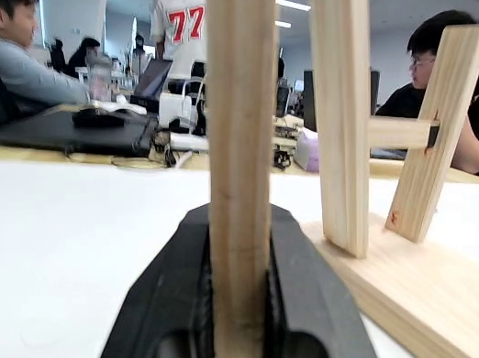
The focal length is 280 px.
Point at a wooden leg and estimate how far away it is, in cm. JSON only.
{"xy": [339, 22], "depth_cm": 18.0}
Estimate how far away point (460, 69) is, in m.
0.26
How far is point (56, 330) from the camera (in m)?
0.17
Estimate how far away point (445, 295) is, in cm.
22.3
